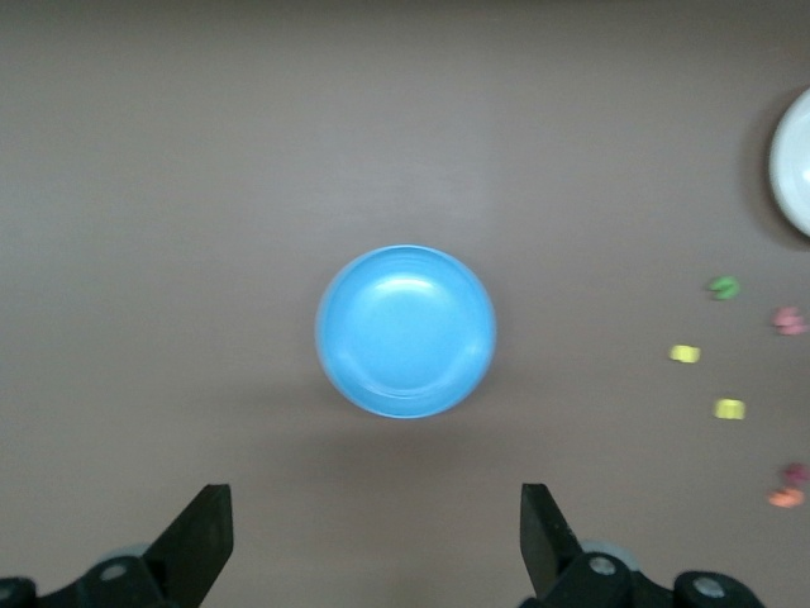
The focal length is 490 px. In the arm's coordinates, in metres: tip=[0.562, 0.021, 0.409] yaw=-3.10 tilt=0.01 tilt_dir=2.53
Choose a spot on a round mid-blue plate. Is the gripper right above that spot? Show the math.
Round mid-blue plate: pixel (406, 317)
Going straight down, the gripper lands at: (397, 329)
Error right in the image ~ 0.012 m
Error up in the image ~ 0.015 m
Image right, in the arm's axes = (cos(yaw), sin(yaw)) = (cos(-3.10), sin(-3.10)) = (-0.999, -0.042)
Image up, in the arm's axes = (-sin(yaw), cos(yaw)) = (0.042, -0.999)
Move = error right * image right + error up * image up = 0.012 * (-0.999, -0.042) + 0.015 * (0.042, -0.999) = (-0.011, -0.015) m
Goal = tip + move = (0.562, 0.021) + (-0.011, -0.015) = (0.551, 0.006) m
Distance to move = sqrt((-0.011)**2 + (-0.015)**2) = 0.019 m
Lined up (within 0.02 m)? 0.019 < 0.02, so yes
